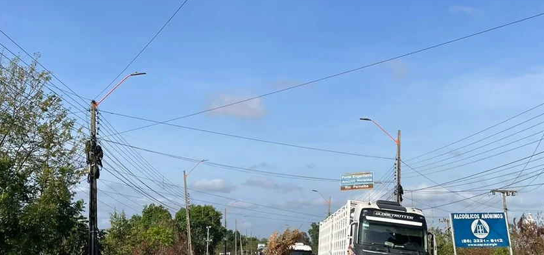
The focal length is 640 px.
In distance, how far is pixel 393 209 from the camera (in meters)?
20.1

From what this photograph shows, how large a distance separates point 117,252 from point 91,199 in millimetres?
9668

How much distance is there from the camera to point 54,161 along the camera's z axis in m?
21.3

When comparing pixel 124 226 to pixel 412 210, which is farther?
pixel 124 226

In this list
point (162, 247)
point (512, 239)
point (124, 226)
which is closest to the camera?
point (512, 239)

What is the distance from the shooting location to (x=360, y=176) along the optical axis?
47.0 metres

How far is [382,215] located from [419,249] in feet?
4.84

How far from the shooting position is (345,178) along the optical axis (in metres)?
47.4

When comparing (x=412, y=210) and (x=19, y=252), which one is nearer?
(x=19, y=252)

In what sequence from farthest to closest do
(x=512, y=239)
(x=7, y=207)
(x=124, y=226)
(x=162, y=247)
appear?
(x=162, y=247) > (x=124, y=226) > (x=512, y=239) > (x=7, y=207)

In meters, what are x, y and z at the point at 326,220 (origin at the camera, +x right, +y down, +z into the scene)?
(2.63, 4.51, 30.98)

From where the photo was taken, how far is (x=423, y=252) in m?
19.3

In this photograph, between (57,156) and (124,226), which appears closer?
(57,156)

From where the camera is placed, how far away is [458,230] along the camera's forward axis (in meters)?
18.9

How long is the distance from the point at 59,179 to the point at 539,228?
45.9 ft

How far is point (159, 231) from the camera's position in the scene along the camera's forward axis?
5274cm

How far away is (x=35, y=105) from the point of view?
21.4 m

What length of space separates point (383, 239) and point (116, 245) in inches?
612

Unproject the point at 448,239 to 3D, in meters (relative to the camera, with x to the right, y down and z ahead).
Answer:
(7.44, 4.73, 27.26)

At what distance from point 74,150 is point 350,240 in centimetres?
989

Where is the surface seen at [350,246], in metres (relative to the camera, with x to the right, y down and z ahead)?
(2.46, 3.73, 20.17)

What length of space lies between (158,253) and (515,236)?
24582 mm

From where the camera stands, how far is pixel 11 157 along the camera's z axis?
1959 centimetres
